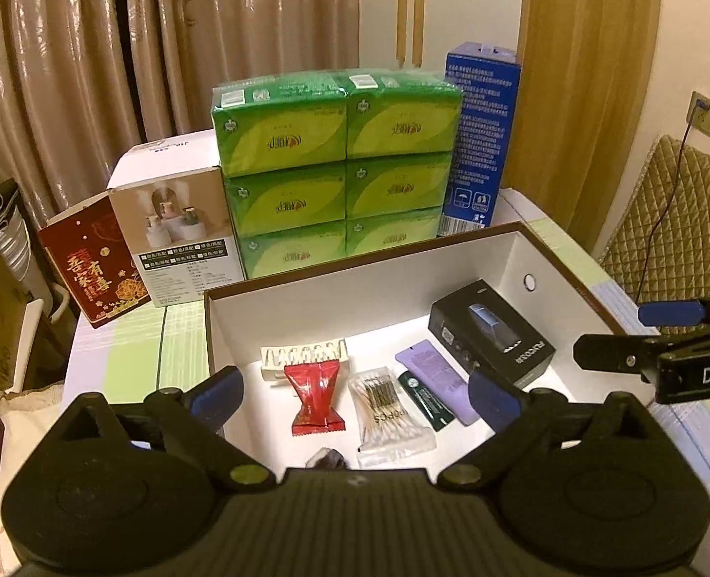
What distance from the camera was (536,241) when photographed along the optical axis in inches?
14.82

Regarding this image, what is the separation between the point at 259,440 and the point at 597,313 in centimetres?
36.0

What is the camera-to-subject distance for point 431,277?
1.321ft

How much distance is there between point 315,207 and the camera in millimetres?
428

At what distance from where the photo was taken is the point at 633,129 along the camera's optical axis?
0.717m

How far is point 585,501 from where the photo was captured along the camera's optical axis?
0.046 m

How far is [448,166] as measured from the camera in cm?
43.7

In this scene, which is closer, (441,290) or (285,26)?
(441,290)

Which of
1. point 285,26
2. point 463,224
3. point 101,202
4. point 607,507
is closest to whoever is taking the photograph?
point 607,507

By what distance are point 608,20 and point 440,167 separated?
0.611 metres

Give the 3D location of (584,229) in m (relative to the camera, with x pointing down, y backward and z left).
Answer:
(-0.176, -0.936, -0.697)

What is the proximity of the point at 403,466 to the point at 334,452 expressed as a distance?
72mm

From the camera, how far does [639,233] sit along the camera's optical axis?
75.6cm

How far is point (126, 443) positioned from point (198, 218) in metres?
0.367

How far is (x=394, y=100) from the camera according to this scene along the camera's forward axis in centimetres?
35.3

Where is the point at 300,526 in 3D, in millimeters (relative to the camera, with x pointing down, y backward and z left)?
(37, -48, 9)

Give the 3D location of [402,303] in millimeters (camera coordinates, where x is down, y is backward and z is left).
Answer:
(17, -415, -54)

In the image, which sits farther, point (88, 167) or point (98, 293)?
point (88, 167)

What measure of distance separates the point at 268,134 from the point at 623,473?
37.7 centimetres

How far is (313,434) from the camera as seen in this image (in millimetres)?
341

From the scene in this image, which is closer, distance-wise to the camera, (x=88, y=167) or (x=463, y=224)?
(x=463, y=224)

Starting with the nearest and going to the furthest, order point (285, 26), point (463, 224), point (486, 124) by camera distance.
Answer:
1. point (486, 124)
2. point (463, 224)
3. point (285, 26)

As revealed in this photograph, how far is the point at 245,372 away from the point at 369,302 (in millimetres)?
161
